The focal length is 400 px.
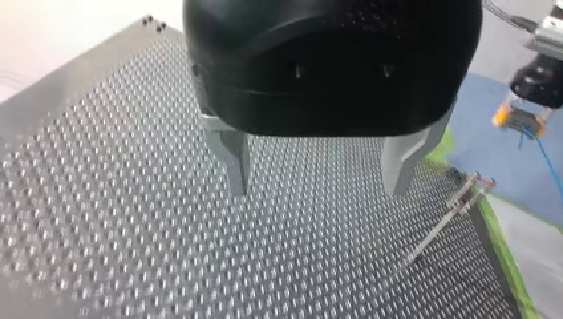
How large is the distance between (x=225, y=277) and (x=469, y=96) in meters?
1.120

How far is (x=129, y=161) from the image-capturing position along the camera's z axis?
51.0 cm

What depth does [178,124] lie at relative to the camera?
617mm

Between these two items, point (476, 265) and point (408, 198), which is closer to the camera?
point (476, 265)

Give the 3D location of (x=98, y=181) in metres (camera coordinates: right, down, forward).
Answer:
(-0.214, 0.011, 0.463)

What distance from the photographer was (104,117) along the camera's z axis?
55.2cm

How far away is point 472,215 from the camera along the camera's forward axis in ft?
2.730

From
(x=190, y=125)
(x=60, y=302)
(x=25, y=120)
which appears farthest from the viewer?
(x=190, y=125)

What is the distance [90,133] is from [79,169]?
0.071 meters

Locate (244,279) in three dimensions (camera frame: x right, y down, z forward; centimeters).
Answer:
(-4.6, 12.0, 44.9)

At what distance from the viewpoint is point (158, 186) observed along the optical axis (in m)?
0.499

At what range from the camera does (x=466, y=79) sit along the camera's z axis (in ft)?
4.313

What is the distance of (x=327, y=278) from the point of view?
0.508 m

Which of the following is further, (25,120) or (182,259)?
(25,120)

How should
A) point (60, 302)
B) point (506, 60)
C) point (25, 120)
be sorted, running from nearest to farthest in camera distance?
point (60, 302), point (25, 120), point (506, 60)

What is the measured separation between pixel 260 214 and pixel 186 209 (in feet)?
0.339

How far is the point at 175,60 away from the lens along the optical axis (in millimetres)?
772

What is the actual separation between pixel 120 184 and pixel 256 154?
23.3 cm

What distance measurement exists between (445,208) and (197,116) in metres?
0.511

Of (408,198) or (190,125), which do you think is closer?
(190,125)

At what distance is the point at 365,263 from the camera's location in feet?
1.853

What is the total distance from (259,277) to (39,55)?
1.369 meters

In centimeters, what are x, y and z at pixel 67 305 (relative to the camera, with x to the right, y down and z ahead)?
(-18.7, 11.3, 34.5)
